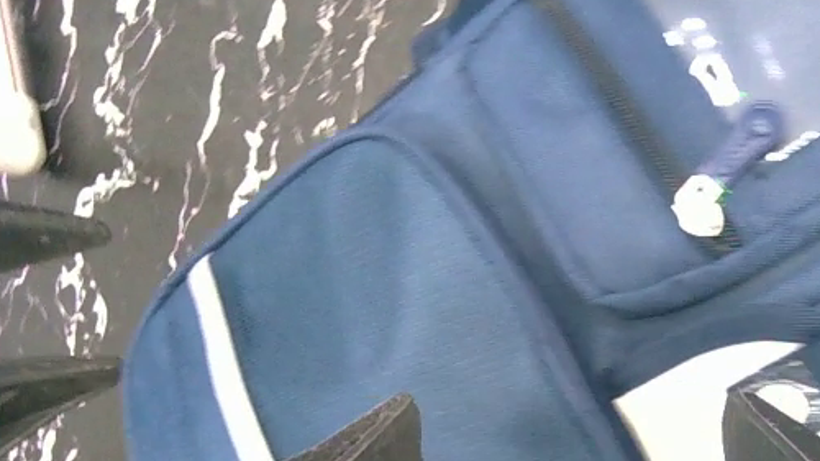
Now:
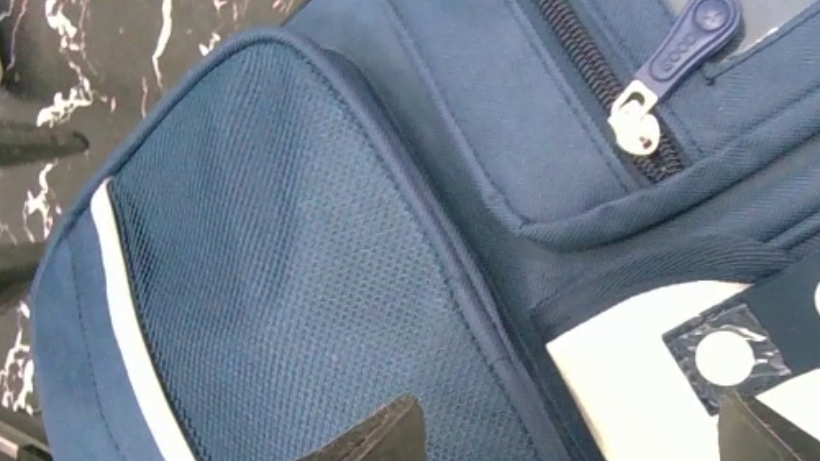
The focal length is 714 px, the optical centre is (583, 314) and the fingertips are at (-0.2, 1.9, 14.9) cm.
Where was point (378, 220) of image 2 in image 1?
[473, 291]
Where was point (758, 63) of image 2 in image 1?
[800, 161]
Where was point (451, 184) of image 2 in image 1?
[532, 260]
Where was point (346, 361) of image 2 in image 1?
[446, 416]
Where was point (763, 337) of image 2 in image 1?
[816, 389]
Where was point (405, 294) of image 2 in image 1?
[499, 355]
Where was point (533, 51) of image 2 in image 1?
[614, 149]
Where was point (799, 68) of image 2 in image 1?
out of view
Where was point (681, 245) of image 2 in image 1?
[739, 311]
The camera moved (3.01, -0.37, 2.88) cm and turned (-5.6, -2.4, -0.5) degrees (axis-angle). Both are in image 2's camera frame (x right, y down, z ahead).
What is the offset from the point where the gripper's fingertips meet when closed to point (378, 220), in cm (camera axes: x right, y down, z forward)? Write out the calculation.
In image 1: (473, 291)
Lens distortion: small
Corrected for the turn = (473, 291) rotated by (5.6, 2.4, 0.5) degrees = (503, 220)
Parallax in x = 503 - 378 = 125 px
Pixels from centre = 503 - 583 = -80 px
Depth = (focal length * move right - pixels from centre * move ahead) / parallax = (714 * 3.01 - (-80) * 2.88) / 125 = (2149.14 - (-230.4)) / 125 = 2379.54 / 125 = 19.0 cm
Right of the camera = (x - centre x) * depth / focal length = (378 - 583) * 19.0 / 714 = -5.5 cm
Down from the camera = (y - centre y) * depth / focal length = (220 - 314) * 19.0 / 714 = -2.5 cm
Offset = (right, down, depth) - fingertips = (-5.5, -2.5, 19.0) - (-0.2, 1.9, 14.9) = (-5.3, -4.4, 4.1) cm
Between the fingers? no
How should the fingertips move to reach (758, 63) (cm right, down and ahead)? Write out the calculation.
In image 1: (800, 161)
Lens distortion: small
Corrected for the turn = (800, 161) rotated by (5.6, 2.4, 0.5) degrees = (841, 86)
Parallax in x = 841 - 758 = 83 px
Pixels from centre = 841 - 583 = 258 px
Depth = (focal length * move right - pixels from centre * move ahead) / parallax = (714 * 3.01 - 258 * 2.88) / 83 = (2149.14 - 743.04) / 83 = 1406.1 / 83 = 16.9 cm
Right of the camera = (x - centre x) * depth / focal length = (758 - 583) * 16.9 / 714 = 4.1 cm
Down from the camera = (y - centre y) * depth / focal length = (63 - 314) * 16.9 / 714 = -5.9 cm
Offset = (right, down, depth) - fingertips = (4.1, -5.9, 16.9) - (-0.2, 1.9, 14.9) = (4.3, -7.8, 2.0) cm
Between the fingers? no
